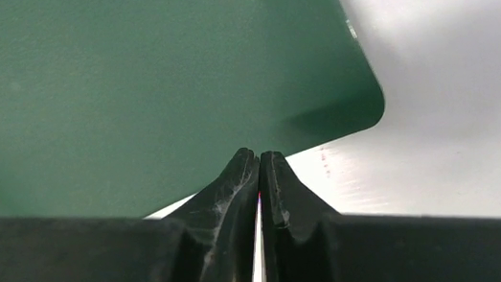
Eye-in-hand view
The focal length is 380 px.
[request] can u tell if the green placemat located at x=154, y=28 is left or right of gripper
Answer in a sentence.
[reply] Horizontally, the green placemat located at x=154, y=28 is offset from the gripper to the left.
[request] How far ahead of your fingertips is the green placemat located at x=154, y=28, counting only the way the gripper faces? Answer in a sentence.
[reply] The approach depth from the fingertips to the green placemat located at x=154, y=28 is about 6.5 cm.
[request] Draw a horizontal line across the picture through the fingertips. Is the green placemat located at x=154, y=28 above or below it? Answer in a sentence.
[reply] In the picture, the green placemat located at x=154, y=28 is above the fingertips.
